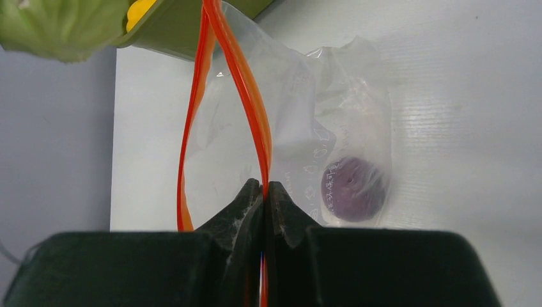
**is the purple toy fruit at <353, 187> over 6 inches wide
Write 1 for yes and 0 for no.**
0

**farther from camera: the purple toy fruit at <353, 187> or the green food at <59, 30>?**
The purple toy fruit.

